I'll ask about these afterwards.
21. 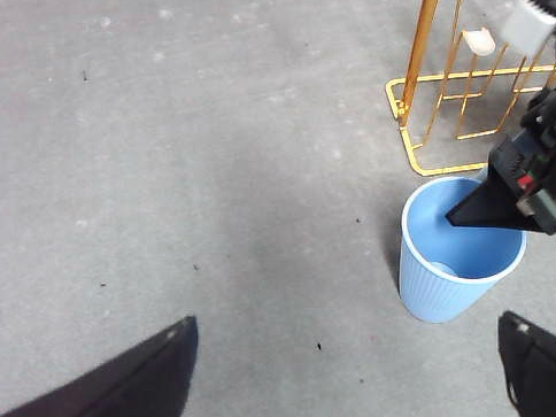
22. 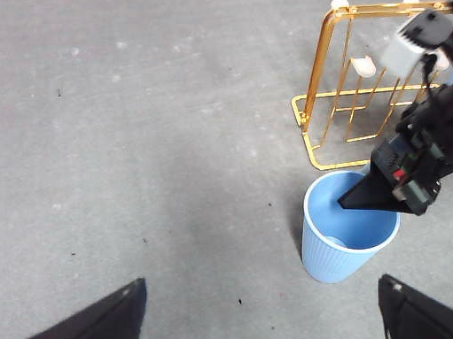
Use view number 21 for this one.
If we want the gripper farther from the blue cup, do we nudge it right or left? left
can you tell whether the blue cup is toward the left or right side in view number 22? right
